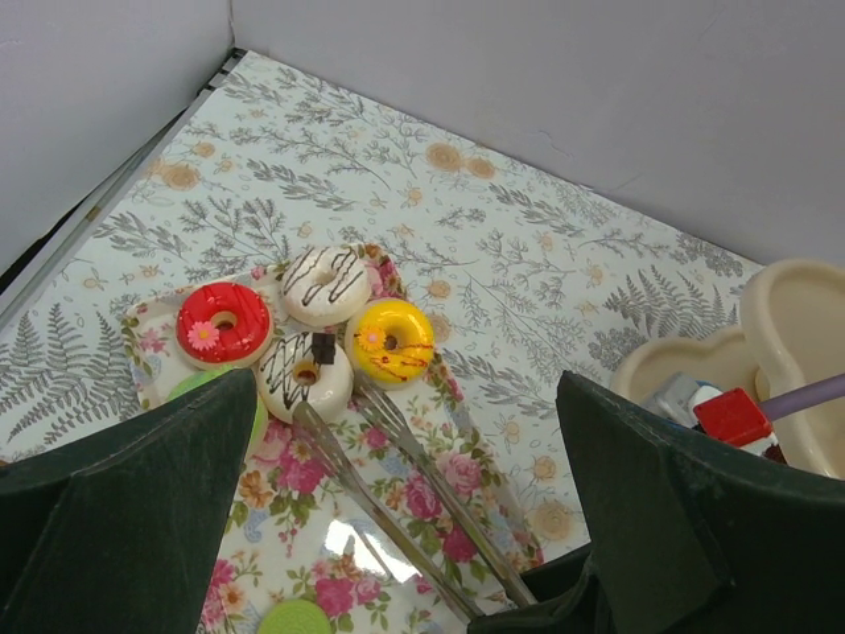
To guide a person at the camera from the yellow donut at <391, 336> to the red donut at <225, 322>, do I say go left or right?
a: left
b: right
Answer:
a
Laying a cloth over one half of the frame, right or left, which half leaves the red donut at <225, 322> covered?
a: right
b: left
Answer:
b
